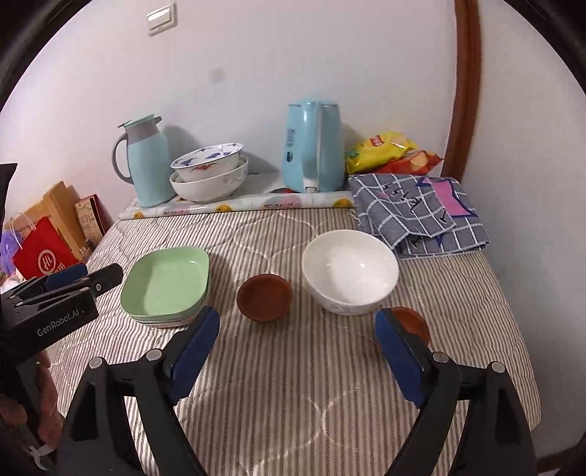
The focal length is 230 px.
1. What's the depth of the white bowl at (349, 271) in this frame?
The camera is 31.7 cm from the white bowl at (349, 271).
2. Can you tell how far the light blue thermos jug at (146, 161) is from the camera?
The camera is 43.8 cm from the light blue thermos jug at (146, 161).
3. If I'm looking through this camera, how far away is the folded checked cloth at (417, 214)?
38.3 cm.
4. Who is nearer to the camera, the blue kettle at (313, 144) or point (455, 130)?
The blue kettle at (313, 144).
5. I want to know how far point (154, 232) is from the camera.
Depth: 43.8 cm.
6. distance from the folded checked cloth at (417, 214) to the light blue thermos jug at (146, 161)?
Roughly 62.6 cm.
